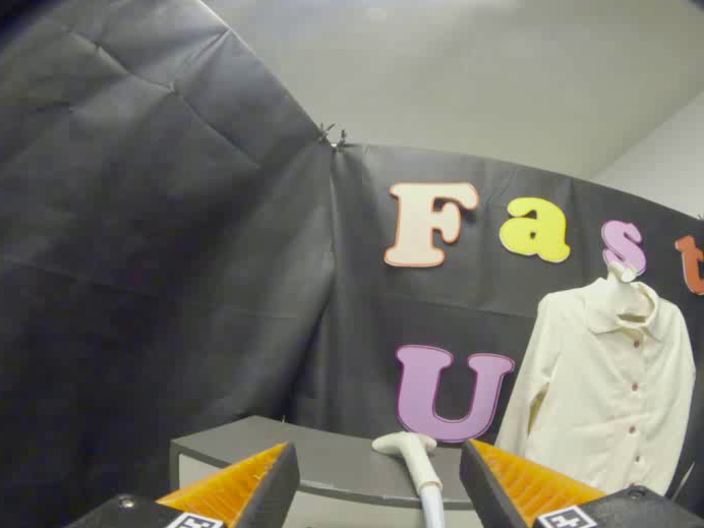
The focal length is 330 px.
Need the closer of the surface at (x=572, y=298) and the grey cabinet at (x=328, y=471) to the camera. The grey cabinet at (x=328, y=471).
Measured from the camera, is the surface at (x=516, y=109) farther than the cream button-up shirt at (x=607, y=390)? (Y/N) Y.
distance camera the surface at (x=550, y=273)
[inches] About 33.1 inches.
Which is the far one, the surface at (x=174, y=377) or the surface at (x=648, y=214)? The surface at (x=648, y=214).
